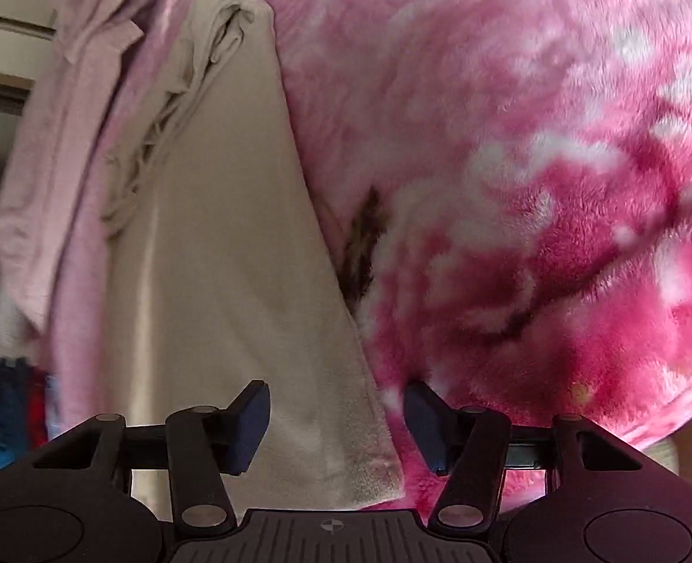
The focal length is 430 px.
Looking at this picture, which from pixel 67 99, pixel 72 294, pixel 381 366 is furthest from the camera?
pixel 72 294

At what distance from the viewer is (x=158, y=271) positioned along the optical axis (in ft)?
1.144

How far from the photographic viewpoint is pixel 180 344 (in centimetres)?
29.5

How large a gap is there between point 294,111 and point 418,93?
0.095m

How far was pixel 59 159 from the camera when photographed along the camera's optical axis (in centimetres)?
68.2

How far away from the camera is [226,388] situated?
23.8 cm

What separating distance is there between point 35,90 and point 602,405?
41.91 inches

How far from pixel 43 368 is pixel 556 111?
1.069 metres

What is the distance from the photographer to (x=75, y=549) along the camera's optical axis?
42mm

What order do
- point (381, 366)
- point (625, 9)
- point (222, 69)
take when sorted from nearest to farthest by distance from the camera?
point (625, 9)
point (381, 366)
point (222, 69)

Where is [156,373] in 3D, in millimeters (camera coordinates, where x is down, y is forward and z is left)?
(75, 324, 154)

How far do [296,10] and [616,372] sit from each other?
0.292 meters

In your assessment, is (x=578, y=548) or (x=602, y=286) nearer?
(x=578, y=548)

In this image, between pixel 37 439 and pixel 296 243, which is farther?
pixel 37 439

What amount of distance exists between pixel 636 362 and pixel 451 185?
3.53 inches

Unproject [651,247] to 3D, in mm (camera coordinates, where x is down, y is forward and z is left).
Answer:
(-10, 100, -86)

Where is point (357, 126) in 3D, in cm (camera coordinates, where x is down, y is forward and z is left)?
(-7.3, 19.6, -0.6)

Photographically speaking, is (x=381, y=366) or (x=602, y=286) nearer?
(x=602, y=286)

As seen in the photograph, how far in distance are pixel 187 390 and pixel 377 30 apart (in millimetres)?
253

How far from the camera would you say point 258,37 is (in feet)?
0.953

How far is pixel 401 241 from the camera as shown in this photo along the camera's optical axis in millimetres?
168

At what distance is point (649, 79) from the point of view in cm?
10.0

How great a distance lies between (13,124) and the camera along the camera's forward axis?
2695 mm
